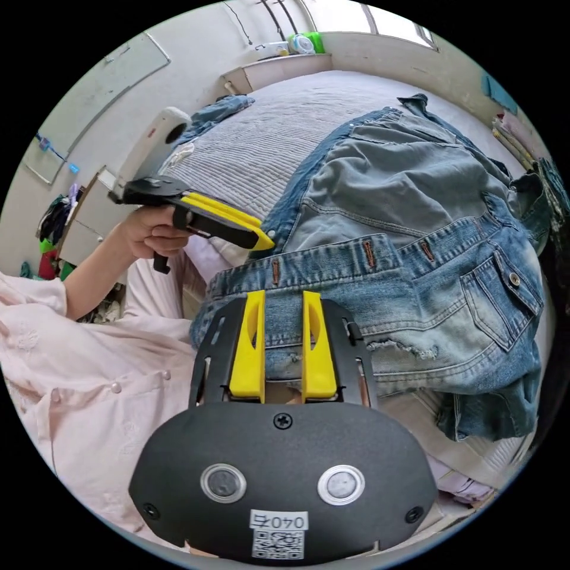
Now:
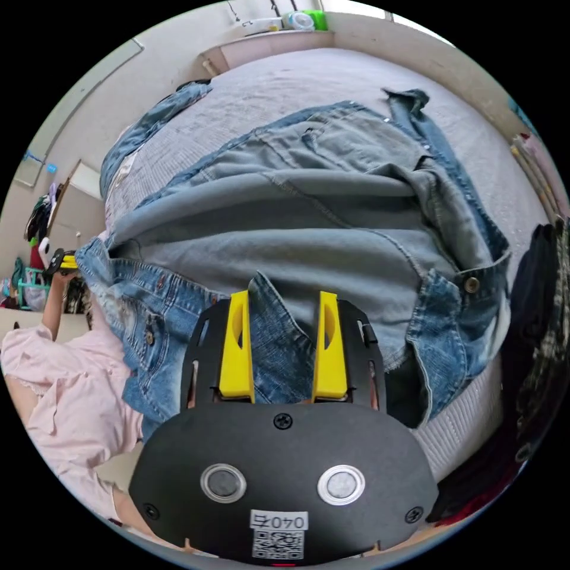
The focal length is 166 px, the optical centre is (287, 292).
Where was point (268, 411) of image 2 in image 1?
on the gripper
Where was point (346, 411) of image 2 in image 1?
on the gripper
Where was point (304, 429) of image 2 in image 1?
on the gripper
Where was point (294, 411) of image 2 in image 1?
on the gripper
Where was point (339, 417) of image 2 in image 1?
on the gripper
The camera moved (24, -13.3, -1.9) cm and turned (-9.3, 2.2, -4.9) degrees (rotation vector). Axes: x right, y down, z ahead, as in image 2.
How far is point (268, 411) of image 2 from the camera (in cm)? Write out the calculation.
Match in image 1: it moves with the camera, so can't triangulate
Depth: about 4.7 cm
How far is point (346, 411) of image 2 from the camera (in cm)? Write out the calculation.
Match in image 1: it moves with the camera, so can't triangulate
Depth: about 4.6 cm
